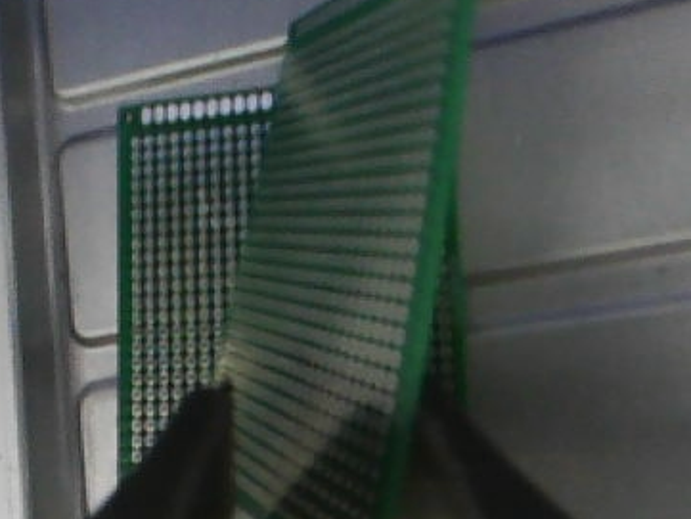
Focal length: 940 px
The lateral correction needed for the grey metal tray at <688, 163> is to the right.
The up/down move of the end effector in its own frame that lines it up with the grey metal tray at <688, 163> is 1.0 inches up.
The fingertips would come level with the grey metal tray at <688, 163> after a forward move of 1.5 inches.
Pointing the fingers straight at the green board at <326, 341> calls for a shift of 0.0 inches to the right and 0.5 inches up.
